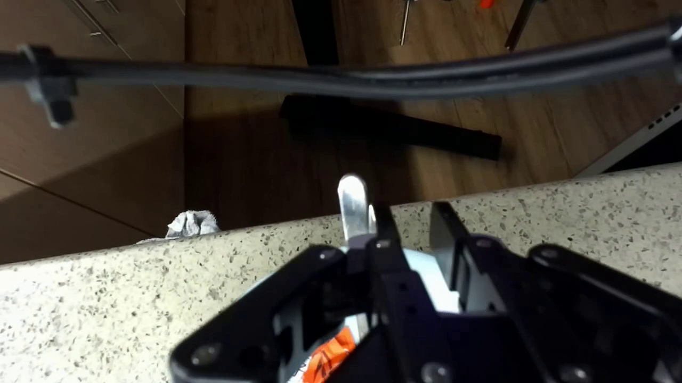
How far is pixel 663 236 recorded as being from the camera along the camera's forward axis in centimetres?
26.5

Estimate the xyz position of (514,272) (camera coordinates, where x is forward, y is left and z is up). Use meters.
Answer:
(0.104, -0.046, -0.021)

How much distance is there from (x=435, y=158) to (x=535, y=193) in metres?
0.93

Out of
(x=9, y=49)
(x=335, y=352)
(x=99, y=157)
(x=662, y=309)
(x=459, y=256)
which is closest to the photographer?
(x=662, y=309)

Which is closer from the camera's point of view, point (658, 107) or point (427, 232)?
point (427, 232)

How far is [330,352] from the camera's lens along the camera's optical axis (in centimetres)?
24.3

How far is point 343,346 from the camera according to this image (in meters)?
0.25

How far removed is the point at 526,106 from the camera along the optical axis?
1.23 meters

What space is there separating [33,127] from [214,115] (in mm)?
693

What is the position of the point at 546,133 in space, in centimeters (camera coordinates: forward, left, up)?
(119.3, -61.9, 17.9)

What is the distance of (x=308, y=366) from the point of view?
240 millimetres

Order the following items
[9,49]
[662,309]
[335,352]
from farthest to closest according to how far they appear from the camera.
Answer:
[9,49] → [335,352] → [662,309]

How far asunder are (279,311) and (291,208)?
3.542 ft

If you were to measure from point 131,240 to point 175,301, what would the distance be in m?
0.63

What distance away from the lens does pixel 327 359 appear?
0.24 meters

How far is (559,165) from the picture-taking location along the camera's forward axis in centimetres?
115.7

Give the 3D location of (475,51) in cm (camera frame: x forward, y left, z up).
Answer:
(131.3, -44.3, 47.3)

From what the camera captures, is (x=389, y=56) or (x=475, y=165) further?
(x=389, y=56)

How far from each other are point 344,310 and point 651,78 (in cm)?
151.7

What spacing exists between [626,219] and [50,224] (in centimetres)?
72.4

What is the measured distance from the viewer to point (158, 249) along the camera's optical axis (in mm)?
284

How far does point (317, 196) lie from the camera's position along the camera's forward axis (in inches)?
46.27

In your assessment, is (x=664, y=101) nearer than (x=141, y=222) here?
No
